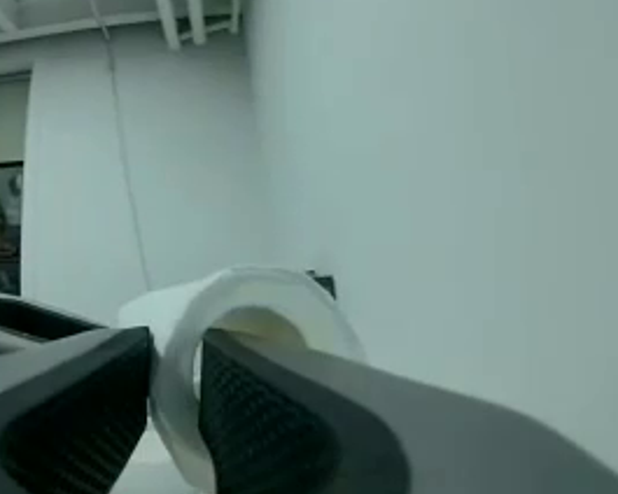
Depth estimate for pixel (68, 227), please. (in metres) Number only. 1.78
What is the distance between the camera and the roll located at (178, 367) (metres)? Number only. 0.11
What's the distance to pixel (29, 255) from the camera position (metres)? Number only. 1.72
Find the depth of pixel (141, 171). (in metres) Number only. 1.87
